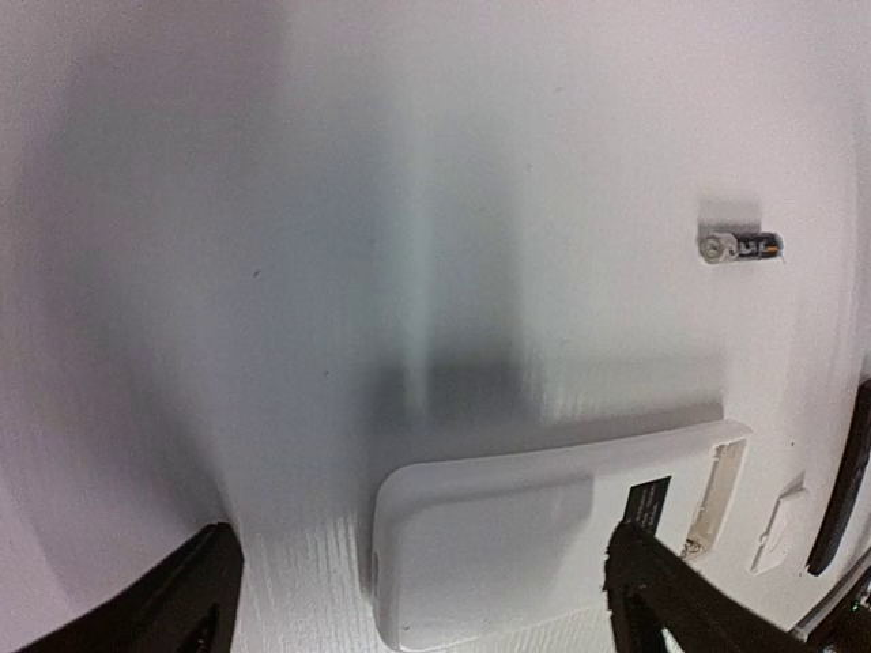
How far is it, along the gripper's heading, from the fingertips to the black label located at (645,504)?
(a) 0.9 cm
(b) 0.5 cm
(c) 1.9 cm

(c)

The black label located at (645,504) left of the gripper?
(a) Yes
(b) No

(b)

